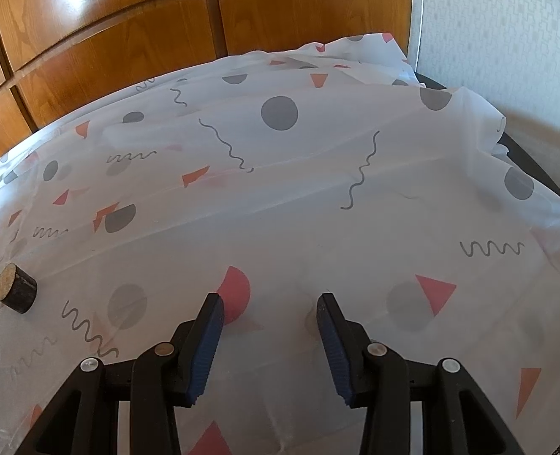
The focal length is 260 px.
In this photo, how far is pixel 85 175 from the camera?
0.744 ft

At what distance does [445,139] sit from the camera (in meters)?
0.180

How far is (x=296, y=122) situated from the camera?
20.2cm

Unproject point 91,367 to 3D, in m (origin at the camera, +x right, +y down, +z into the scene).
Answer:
(-0.060, 0.045, 0.057)

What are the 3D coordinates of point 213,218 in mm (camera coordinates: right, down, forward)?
(-44, -6, 169)

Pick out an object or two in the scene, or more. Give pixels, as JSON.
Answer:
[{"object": "dark cork-ended cylinder", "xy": [18, 288]}]

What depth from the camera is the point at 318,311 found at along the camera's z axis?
11.5cm

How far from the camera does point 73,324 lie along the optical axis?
4.81 inches

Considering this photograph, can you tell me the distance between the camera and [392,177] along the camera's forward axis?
18.2 cm

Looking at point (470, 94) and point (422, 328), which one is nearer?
point (422, 328)

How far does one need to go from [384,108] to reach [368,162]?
0.158 feet

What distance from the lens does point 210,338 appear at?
8.9 cm

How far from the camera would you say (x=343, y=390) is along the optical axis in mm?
67

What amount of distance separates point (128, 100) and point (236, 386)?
399 mm

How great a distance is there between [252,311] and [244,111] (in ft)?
0.537

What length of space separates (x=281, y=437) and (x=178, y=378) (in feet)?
0.203

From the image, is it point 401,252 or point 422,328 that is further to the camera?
point 401,252

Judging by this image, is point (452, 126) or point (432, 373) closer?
point (432, 373)
